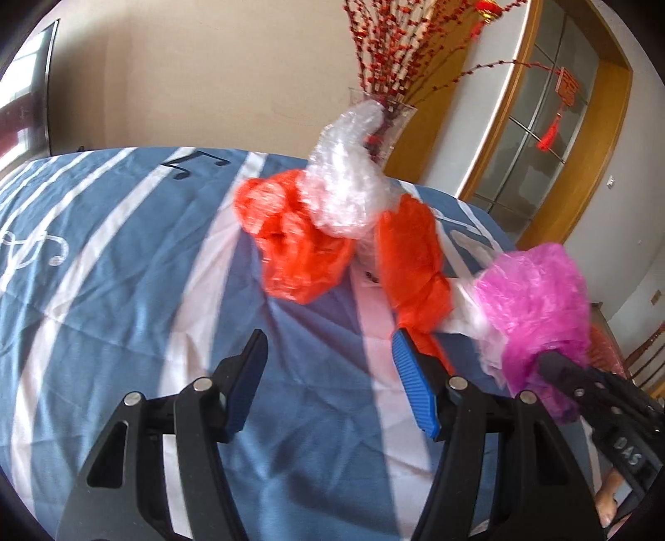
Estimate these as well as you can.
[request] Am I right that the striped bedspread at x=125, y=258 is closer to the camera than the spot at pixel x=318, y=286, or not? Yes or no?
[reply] No
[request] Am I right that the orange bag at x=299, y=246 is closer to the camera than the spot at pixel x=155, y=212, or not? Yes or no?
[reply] Yes
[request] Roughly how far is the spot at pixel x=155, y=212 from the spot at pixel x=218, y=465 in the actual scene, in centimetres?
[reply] About 25.7 centimetres, straight-line.
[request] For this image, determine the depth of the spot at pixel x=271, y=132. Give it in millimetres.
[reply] 692 millimetres or so.
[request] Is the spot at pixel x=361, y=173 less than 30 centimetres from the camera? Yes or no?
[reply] Yes
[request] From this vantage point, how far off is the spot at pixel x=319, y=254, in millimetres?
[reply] That's 159 millimetres.
